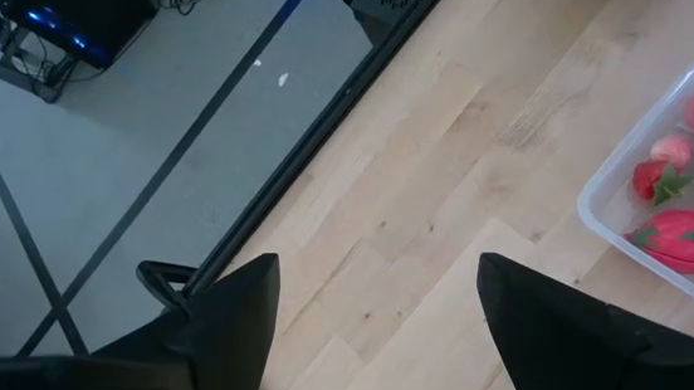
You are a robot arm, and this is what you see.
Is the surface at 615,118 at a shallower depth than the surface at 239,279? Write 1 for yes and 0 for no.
0
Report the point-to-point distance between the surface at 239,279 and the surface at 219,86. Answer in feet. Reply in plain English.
The actual distance between the surface at 239,279 and the surface at 219,86 is close to 6.1 feet.
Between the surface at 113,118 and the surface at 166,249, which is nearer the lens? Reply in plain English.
Between the surface at 166,249 and the surface at 113,118, the one that comes first in depth is the surface at 166,249.
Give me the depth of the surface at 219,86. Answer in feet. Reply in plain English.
By my estimate, the surface at 219,86 is 5.9 feet from the camera.
